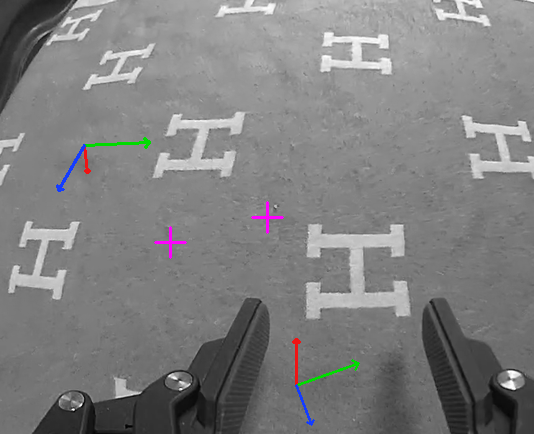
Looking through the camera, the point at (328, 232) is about 17.8 centimeters away.
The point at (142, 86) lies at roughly 24.2 centimeters from the camera.
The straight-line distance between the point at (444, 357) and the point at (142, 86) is 23.9 centimeters.
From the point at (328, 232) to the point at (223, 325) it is 6.5 centimeters.
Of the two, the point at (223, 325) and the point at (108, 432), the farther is the point at (223, 325).
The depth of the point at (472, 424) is 6.2 centimeters.
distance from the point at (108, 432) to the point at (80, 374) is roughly 10.9 centimeters
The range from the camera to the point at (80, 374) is 16.1 centimeters.
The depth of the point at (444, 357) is 8.6 centimeters.
